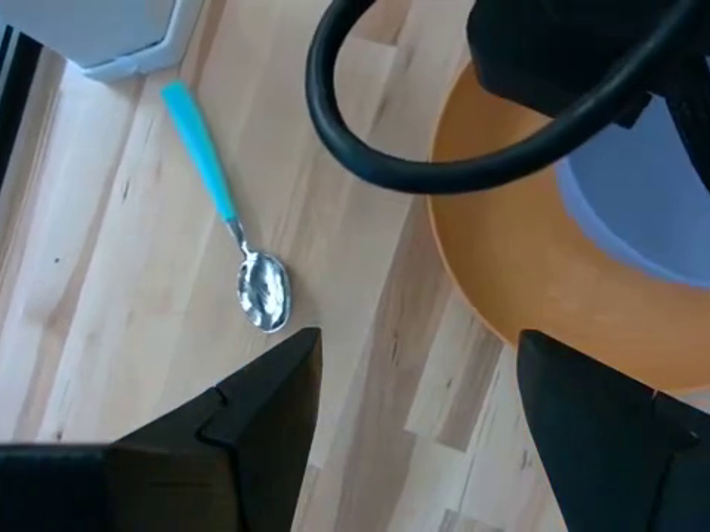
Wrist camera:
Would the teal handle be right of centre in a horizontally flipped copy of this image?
yes
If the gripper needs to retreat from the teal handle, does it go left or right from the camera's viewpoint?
right
